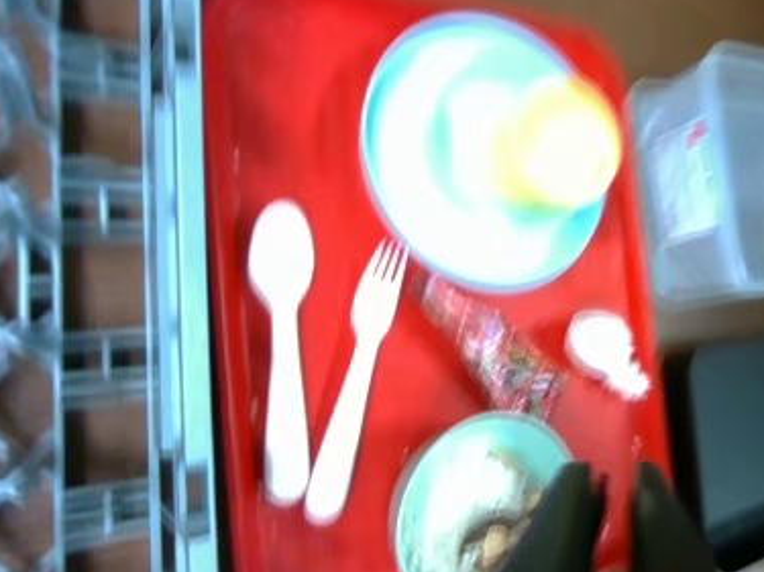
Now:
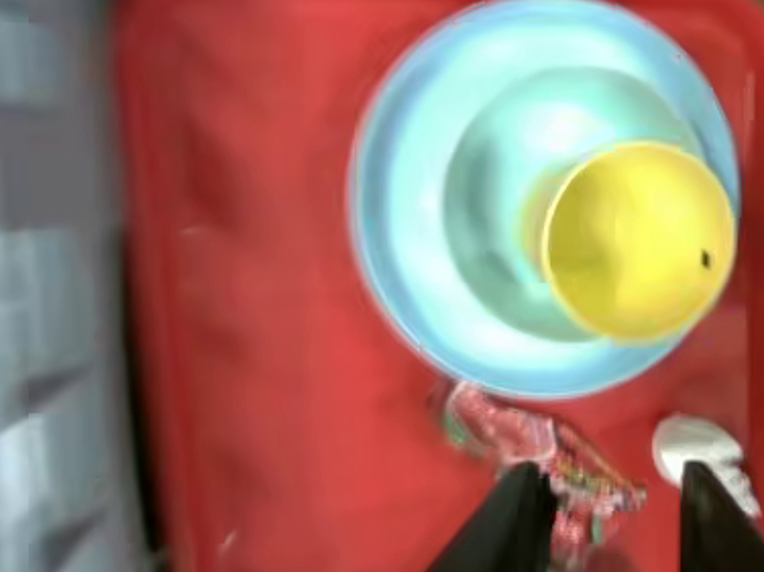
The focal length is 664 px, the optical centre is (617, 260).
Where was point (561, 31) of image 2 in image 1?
[486, 42]
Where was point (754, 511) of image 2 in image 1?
[645, 390]
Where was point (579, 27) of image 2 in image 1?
[498, 40]
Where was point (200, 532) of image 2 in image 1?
[238, 390]
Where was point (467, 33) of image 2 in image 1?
[430, 35]
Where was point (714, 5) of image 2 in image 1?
[576, 38]
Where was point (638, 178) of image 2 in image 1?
[562, 103]
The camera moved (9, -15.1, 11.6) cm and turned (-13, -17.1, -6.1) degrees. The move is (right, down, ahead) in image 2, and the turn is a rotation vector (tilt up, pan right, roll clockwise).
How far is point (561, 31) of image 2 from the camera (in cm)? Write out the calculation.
Match in image 1: (486, 42)
Lens distortion: small
With the camera's turn undone = (486, 42) rotated by (13, 17.1, 6.1) degrees = (718, -143)
Shift in y = -143 - 31 = -174 px
Pixels from centre = -143 - 260 = -403 px
Depth = (focal length · move down - pixels from centre · move ahead) / shift = (664 · (-15.1) - (-403) · 11.6) / (-174) = (-10026.4 - (-4674.8)) / (-174) = -5351.6 / (-174) = 30.8 cm
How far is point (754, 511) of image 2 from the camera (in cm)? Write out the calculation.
Match in image 1: (645, 390)
Lens distortion: small
With the camera's turn undone = (645, 390) rotated by (13, 17.1, 6.1) degrees = (843, 253)
Shift in y = 253 - 511 = -258 px
Pixels from centre = 253 - 260 = -7 px
Depth = (focal length · move down - pixels from centre · move ahead) / shift = (664 · (-15.1) - (-7) · 11.6) / (-258) = (-10026.4 - (-81.2)) / (-258) = -9945.2 / (-258) = 38.5 cm
